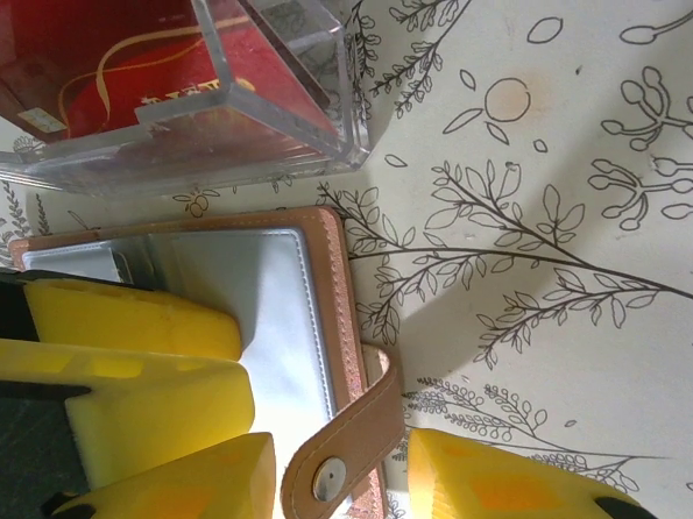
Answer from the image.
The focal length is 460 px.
1. How far the fingers are from the card holder at (365, 429) (inches)?
0.7 in
